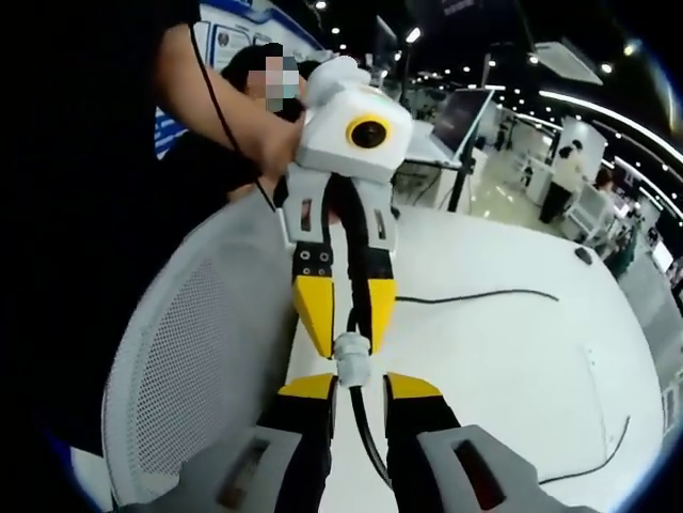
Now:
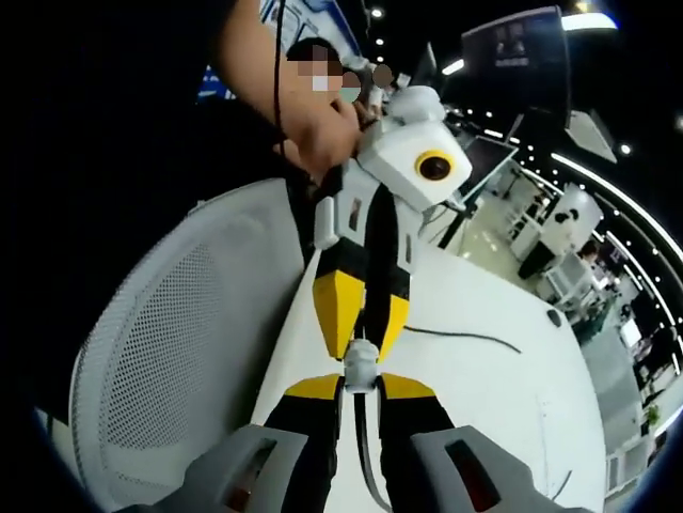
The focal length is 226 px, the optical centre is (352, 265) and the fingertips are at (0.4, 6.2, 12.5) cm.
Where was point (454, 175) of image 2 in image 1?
[393, 134]
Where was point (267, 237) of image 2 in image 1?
[260, 248]
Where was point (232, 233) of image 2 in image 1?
[223, 253]
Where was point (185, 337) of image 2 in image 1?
[202, 353]
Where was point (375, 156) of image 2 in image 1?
[306, 148]
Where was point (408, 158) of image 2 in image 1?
[337, 135]
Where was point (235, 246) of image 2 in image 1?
[230, 263]
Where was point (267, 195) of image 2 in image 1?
[247, 209]
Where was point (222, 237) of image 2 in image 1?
[215, 259]
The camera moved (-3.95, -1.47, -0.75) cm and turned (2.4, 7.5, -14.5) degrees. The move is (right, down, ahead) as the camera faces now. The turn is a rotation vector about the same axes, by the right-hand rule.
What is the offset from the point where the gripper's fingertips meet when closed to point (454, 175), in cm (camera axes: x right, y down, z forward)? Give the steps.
In image 1: (393, 134)
Lens distortion: large, but it mostly cancels out here
Without the rotation = (393, 134) rotated by (-2.4, -7.5, 14.5) degrees = (391, 159)
Parallax in x = 391 − 454 = -63 px
Pixels from centre = 391 − 352 = 39 px
Depth = (focal length × move right − pixels from centre × move ahead) / parallax = (226 × (-3.95) − 39 × (-0.75)) / (-63) = (-892.7 − (-29.25)) / (-63) = -863.45 / (-63) = 13.7 cm
Right of the camera ≈ 7.1 cm
Down from the camera ≈ -6.2 cm
Offset = (right, down, depth) − fingertips = (7.1, -6.2, 13.7) − (0.4, 6.2, 12.5) = (6.7, -12.4, 1.2) cm
Between the fingers? no
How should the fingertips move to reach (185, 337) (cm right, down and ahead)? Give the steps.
In image 1: (202, 353)
Lens distortion: too large to triangulate
Depth ≈ 17.6 cm
Right of the camera ≈ -17.1 cm
Down from the camera ≈ 7.3 cm
Offset = (right, down, depth) − fingertips = (-17.1, 7.3, 17.6) − (0.4, 6.2, 12.5) = (-17.5, 1.1, 5.1) cm
Between the fingers? no
